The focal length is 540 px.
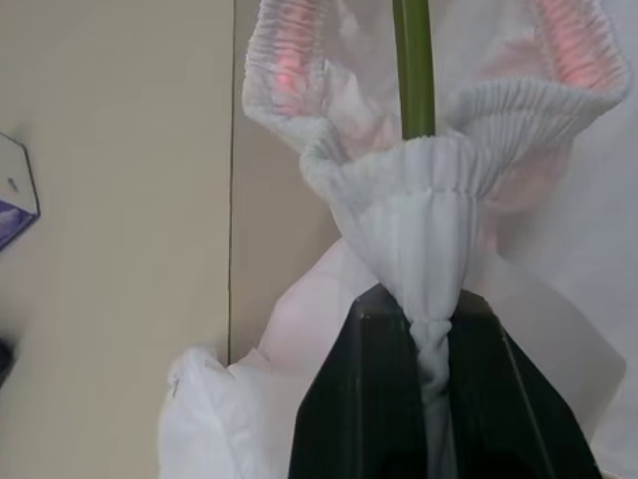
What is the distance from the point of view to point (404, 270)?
7.2 centimetres

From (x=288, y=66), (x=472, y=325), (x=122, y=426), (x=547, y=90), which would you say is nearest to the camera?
(x=472, y=325)

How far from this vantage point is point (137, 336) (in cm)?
33.4

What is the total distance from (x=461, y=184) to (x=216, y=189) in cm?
28.9

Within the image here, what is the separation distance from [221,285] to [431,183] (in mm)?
256

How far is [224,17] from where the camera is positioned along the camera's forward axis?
0.416 m

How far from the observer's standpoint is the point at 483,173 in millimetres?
74

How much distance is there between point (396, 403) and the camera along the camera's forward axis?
60mm

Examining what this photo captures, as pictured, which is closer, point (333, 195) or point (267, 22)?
point (333, 195)

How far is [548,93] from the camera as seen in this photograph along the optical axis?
96 millimetres

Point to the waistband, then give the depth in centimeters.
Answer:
(404, 193), 7.2 centimeters

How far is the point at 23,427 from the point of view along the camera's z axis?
0.353 m

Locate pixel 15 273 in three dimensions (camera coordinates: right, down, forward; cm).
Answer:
(-22.9, 2.6, 42.1)

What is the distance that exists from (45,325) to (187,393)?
186mm

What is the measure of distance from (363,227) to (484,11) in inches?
3.15

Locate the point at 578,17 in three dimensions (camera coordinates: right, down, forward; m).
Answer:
(0.054, -0.046, 0.110)

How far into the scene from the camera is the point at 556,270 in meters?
0.219

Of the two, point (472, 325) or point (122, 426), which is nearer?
point (472, 325)
